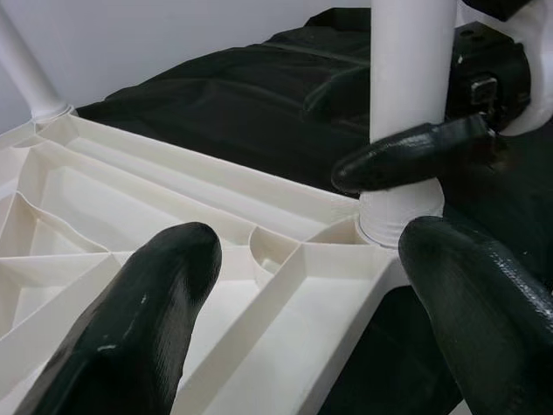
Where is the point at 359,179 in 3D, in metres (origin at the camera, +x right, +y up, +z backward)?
(0.040, 0.013, -0.171)

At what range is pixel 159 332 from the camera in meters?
0.062

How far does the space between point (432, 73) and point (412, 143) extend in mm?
31

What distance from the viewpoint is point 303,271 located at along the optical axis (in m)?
0.195

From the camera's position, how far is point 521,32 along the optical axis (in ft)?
0.520

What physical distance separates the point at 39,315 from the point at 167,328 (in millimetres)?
144

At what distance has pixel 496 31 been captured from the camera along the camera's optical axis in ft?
0.545

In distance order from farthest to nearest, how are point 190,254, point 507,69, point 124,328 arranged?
1. point 507,69
2. point 190,254
3. point 124,328

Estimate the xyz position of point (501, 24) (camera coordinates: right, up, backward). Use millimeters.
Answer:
(104, 85, -163)

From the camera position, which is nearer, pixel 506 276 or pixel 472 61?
pixel 506 276

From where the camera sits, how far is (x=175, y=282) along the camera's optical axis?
0.231 feet

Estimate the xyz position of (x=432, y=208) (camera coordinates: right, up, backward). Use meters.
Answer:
(0.082, 0.000, -0.186)

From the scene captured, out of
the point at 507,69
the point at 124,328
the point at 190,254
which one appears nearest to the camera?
the point at 124,328

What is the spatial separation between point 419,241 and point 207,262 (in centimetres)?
5.3

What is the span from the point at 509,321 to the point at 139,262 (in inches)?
2.76

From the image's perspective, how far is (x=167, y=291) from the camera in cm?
6.7

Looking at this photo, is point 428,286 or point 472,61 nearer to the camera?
point 428,286

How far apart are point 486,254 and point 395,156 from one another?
10.0cm

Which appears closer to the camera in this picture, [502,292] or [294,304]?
[502,292]

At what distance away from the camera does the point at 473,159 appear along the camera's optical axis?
0.551ft

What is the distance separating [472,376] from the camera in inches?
2.77

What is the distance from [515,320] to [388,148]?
0.370 feet

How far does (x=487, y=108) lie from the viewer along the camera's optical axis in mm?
170
